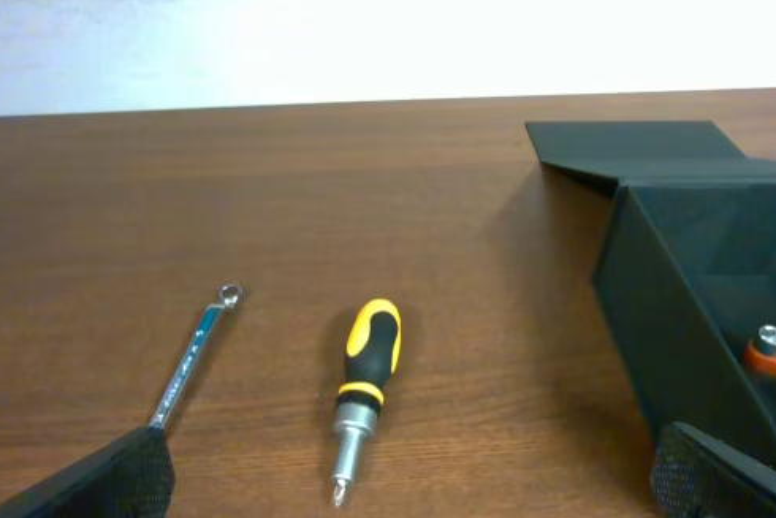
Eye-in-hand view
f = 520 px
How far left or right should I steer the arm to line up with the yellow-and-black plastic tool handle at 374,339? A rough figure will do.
left 1 in
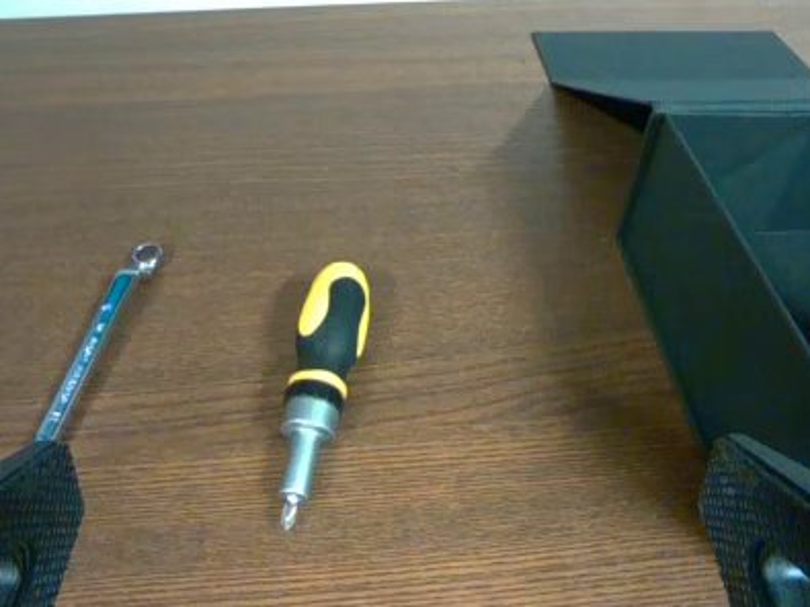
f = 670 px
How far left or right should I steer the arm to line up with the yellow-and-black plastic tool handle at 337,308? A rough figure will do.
left 1 in
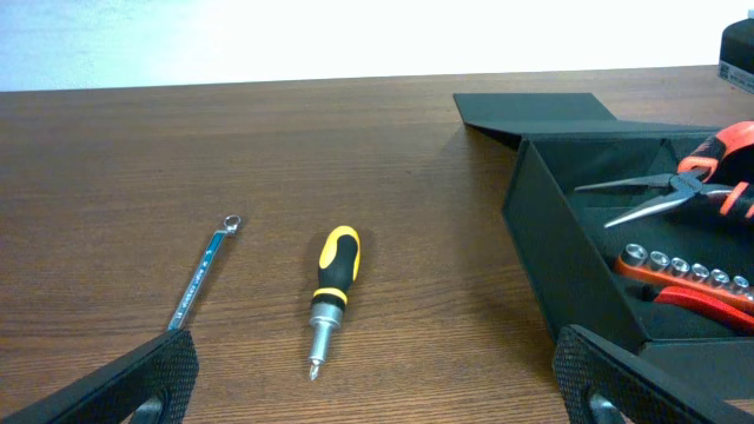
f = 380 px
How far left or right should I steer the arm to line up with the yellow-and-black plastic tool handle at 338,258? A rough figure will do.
left 1 in
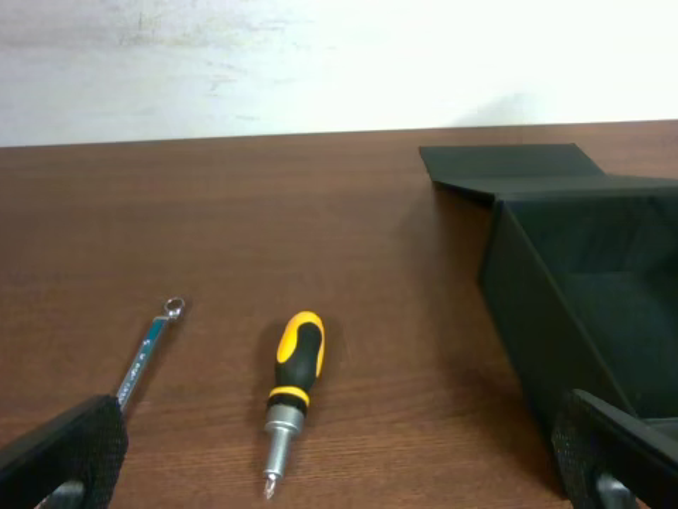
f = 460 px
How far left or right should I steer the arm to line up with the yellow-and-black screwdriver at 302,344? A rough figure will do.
left 1 in
